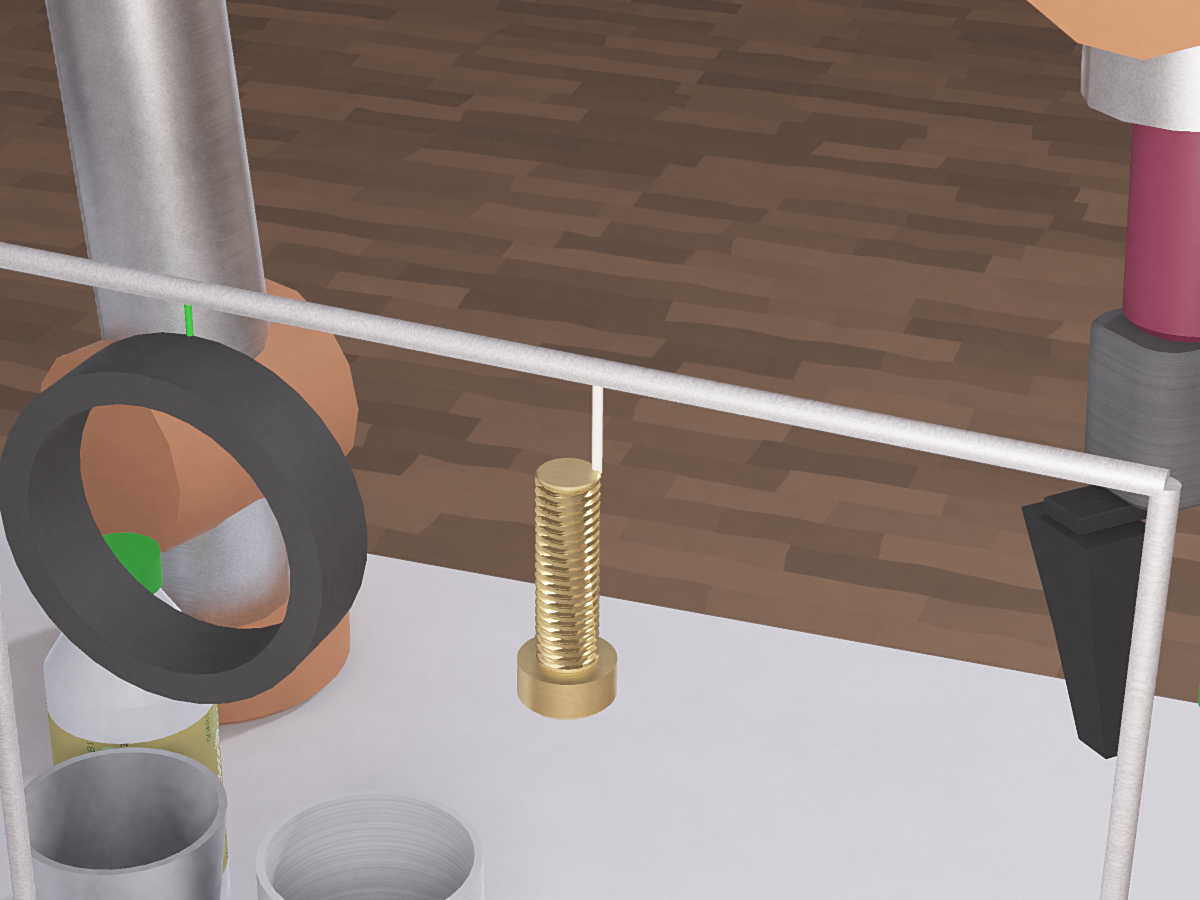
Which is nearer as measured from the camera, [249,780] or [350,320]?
[350,320]

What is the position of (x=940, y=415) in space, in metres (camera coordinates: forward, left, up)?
(2.768, -0.354, 0.036)

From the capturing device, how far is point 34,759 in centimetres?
113.0

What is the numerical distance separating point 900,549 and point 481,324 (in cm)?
63.9

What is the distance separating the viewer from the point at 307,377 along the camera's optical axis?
112.9 cm

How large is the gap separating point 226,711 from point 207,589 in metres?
0.053

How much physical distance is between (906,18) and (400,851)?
3020 millimetres

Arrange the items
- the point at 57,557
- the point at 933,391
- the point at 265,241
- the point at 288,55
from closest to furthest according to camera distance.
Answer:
the point at 57,557 < the point at 933,391 < the point at 265,241 < the point at 288,55

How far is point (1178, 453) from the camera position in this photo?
0.775 meters

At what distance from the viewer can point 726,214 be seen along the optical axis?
322.8cm

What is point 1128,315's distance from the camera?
2.562 ft

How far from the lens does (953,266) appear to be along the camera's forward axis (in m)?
3.099

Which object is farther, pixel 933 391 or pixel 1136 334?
pixel 933 391

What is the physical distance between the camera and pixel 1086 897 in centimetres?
105.4

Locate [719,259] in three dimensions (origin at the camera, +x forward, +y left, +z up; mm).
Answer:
(3111, -140, 223)

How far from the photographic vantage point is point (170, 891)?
0.919 m

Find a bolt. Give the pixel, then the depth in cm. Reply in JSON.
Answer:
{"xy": [567, 599], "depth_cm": 63.9}

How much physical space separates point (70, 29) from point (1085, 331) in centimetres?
204.2
